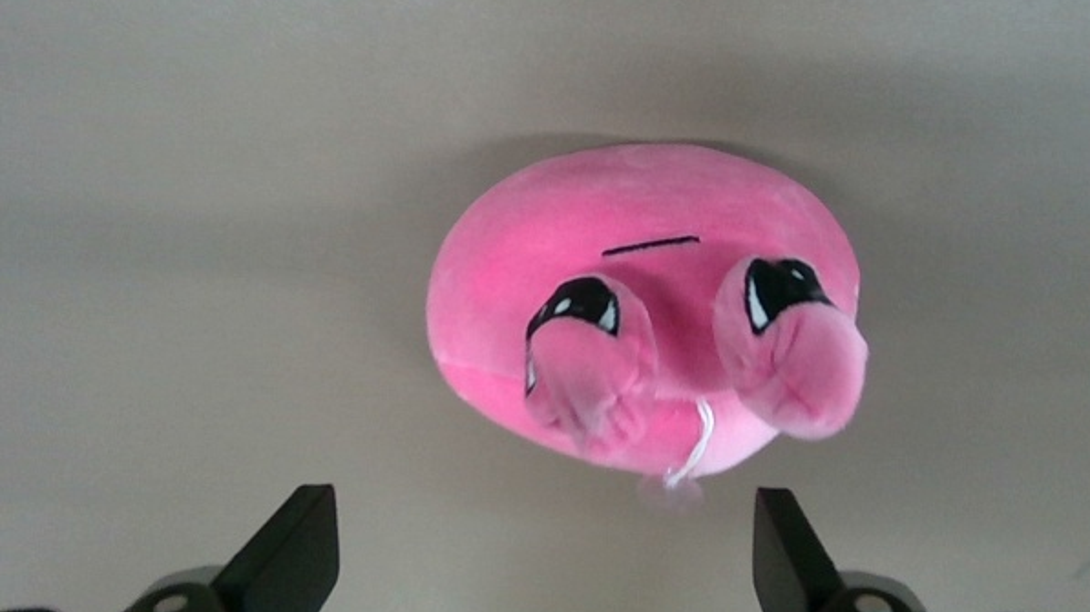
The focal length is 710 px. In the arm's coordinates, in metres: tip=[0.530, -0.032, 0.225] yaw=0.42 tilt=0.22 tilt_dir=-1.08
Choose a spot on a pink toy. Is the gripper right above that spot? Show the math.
Pink toy: at (623, 304)
Going straight down, the gripper lands at: (552, 417)
Gap right in the picture ≈ 0.022 m
Gap up in the picture ≈ 0.028 m
Picture right, in the arm's axes = (cos(yaw), sin(yaw)) = (cos(0.42), sin(0.42)) = (0.913, 0.408)
Picture up, in the arm's axes = (-sin(yaw), cos(yaw)) = (-0.408, 0.913)
Move = gap right × picture right + gap up × picture up = 0.022 × (0.913, 0.408) + 0.028 × (-0.408, 0.913) = (0.009, 0.035) m
Target = tip + move = (0.530, -0.032) + (0.009, 0.035) = (0.539, 0.003) m
Length of the move = √(0.009² + 0.035²) = 0.036 m
Lined up (within 0.02 m)? 0.036 ≥ 0.02, so no
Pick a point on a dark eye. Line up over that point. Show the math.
Dark eye: at (780, 285)
Going straight down, the gripper lands at: (552, 417)
Gap right in the picture ≈ 0.071 m
Gap up in the picture ≈ 0.035 m
Picture right, in the arm's axes = (cos(yaw), sin(yaw)) = (cos(0.42), sin(0.42)) = (0.913, 0.408)
Picture up, in the arm's axes = (-sin(yaw), cos(yaw)) = (-0.408, 0.913)
Move = gap right × picture right + gap up × picture up = 0.071 × (0.913, 0.408) + 0.035 × (-0.408, 0.913) = (0.051, 0.061) m
Target = tip + move = (0.530, -0.032) + (0.051, 0.061) = (0.581, 0.029) m
Length of the move = √(0.051² + 0.061²) = 0.080 m
Lined up before moving (within 0.02 m)? 0.080 ≥ 0.02, so no
